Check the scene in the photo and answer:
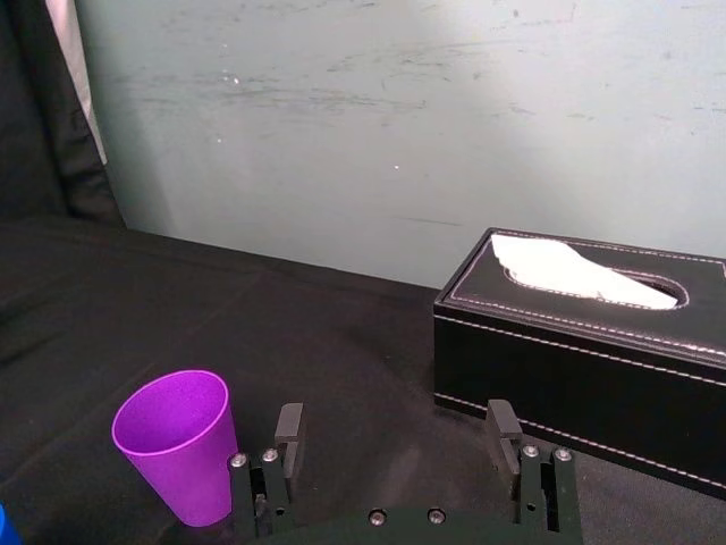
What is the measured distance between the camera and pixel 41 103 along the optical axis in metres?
0.797

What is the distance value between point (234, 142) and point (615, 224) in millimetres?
691

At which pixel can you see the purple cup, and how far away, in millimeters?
(180, 453), 230 millimeters

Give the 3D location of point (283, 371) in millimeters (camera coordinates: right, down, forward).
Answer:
(-74, 81, 393)

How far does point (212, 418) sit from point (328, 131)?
1.902 ft

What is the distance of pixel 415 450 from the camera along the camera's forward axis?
31.0 cm

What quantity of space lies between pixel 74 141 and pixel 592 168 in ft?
2.986

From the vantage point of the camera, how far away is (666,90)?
19.86 inches

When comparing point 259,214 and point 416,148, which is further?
point 259,214

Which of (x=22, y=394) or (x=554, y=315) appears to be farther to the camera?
(x=22, y=394)

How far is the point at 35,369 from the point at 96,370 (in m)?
0.066

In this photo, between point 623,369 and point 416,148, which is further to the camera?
point 416,148

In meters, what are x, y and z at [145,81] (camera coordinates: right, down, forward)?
(-0.463, -0.415, 0.925)

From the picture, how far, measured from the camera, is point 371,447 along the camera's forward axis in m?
0.315

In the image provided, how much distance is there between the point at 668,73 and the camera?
1.628 ft

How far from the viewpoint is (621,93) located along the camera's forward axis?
52.7 centimetres

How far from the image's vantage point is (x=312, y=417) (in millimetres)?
345

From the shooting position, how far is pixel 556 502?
13.8 cm
